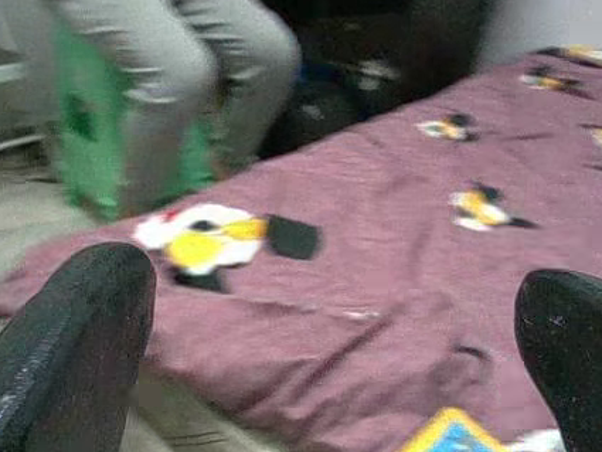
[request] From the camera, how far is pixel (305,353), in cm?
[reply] 50.2cm
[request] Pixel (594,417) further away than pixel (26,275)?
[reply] nope
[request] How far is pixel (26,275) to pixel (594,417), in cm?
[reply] 66.3cm
